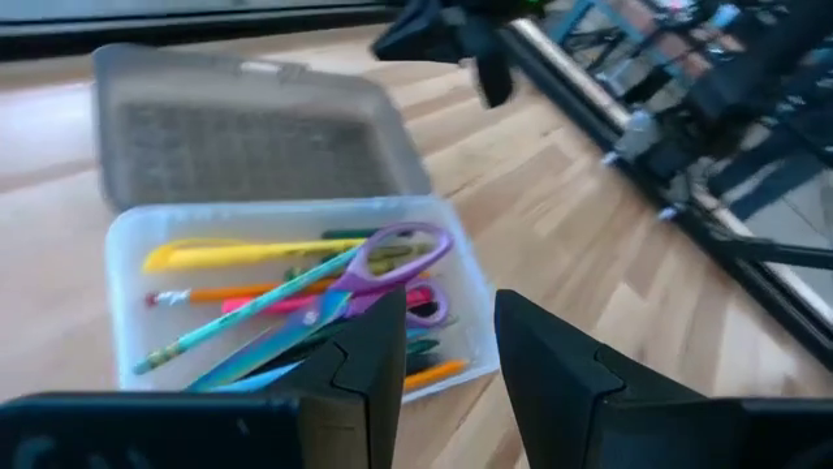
how far forward must the claw go to be level with the box at pixel <151, 226>
Report lengths in mm. Roughly is fine. Format: JSON -> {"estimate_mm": 130}
What's the distance from my viewpoint to the orange pencil at pixel <449, 369>? Report lengths in mm. Roughly is fine. Format: JSON -> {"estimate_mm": 284}
After a 70 mm push forward along its pointing axis, is the end effector still shy of the scissors at pixel <362, 287>? Format: JSON -> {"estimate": true}
need to line the fingers up with the box at pixel <151, 226>, which way, left or right? Format: JSON -> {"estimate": "left"}
